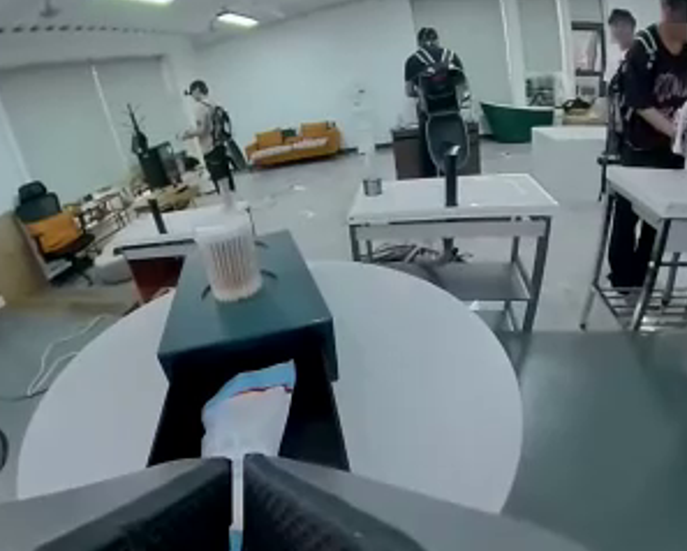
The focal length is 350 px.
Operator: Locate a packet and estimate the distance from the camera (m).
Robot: (248, 410), 0.25 meters
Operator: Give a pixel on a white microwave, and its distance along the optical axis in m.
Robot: I can't answer that: there isn't a white microwave in the photo.
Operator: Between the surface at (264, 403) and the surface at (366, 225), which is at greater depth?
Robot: Looking at the surface at (264, 403) and the surface at (366, 225), the one further back is the surface at (366, 225).
